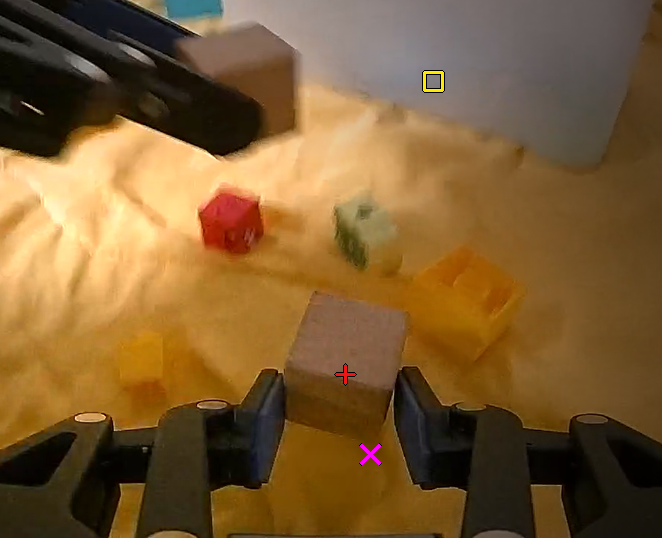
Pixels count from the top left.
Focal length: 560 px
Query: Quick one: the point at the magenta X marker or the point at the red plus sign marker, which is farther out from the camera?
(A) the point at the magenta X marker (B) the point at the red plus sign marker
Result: (A) the point at the magenta X marker
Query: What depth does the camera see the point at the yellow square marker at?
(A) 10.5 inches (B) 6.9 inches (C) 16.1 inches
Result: (A) 10.5 inches
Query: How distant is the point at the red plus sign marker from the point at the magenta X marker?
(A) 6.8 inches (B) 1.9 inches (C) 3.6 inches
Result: (B) 1.9 inches
